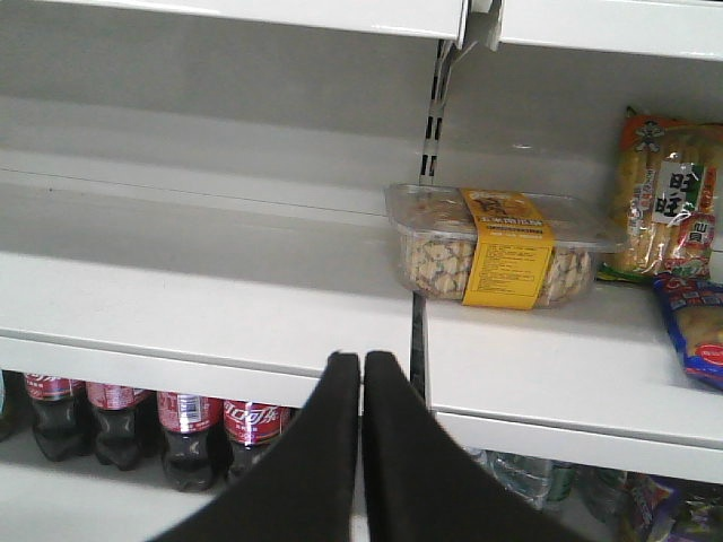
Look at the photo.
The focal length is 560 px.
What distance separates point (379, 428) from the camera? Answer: About 0.087 m.
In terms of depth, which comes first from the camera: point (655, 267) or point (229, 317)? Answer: It looks like point (229, 317) is nearer.
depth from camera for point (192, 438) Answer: It's roughly 0.671 m from the lens.
